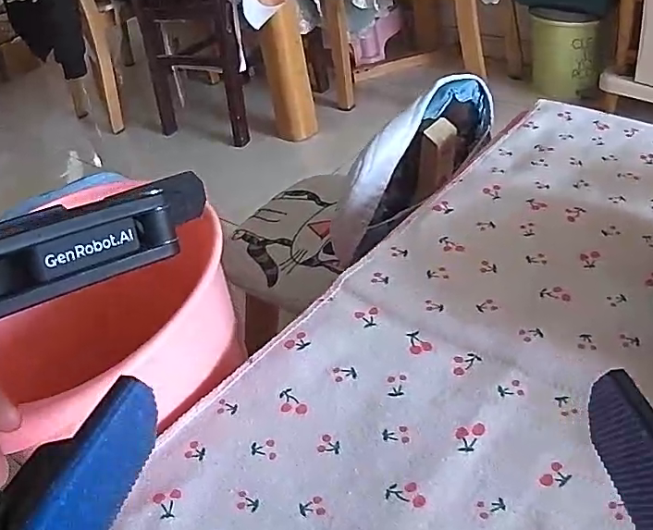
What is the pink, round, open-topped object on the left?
It is a bucket or tub that looks like plastic.
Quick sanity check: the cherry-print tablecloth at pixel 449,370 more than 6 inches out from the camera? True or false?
True.
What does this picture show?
A gripper is held near a table with a patterned cloth, with a round container on the left and wooden furniture on a tiled floor behind.
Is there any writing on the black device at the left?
Yes, it has white lettering.
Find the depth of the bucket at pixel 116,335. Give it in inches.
17.0
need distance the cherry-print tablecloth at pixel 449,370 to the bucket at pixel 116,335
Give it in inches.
10.7
